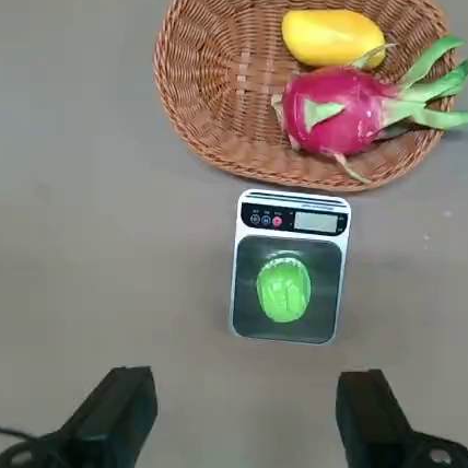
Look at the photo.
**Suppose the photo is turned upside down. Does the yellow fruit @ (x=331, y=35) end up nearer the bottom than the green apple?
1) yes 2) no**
1)

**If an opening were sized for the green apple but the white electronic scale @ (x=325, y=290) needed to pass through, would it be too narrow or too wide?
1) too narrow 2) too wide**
1)

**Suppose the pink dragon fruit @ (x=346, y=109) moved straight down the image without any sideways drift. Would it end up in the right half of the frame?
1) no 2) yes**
2)

